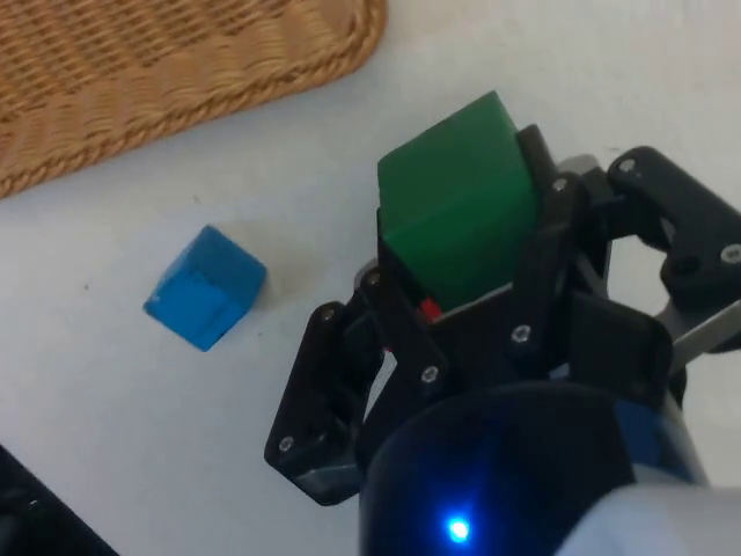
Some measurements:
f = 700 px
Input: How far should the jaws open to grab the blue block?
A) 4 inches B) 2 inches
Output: B
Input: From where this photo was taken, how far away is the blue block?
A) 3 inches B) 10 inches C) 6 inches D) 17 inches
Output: D
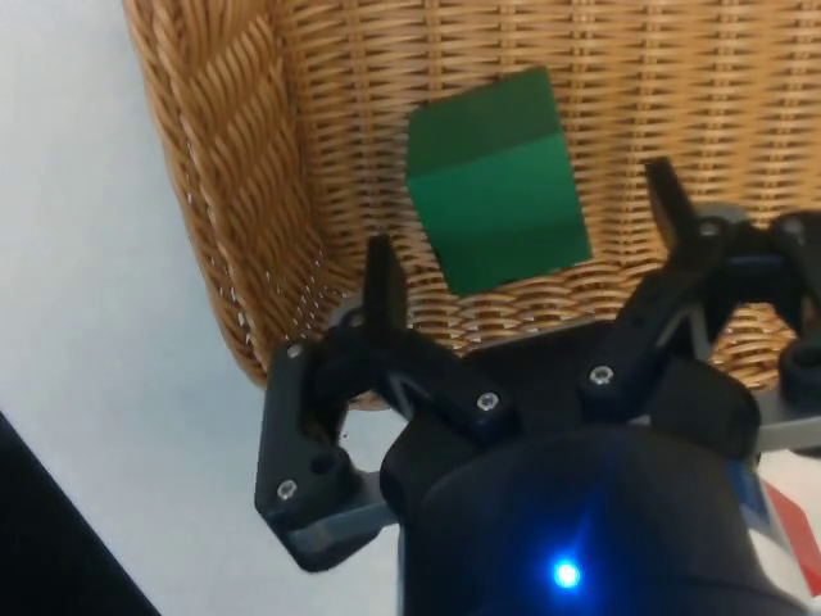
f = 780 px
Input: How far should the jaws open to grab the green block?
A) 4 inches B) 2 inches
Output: B
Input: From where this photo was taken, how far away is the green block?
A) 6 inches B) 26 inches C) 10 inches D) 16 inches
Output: C
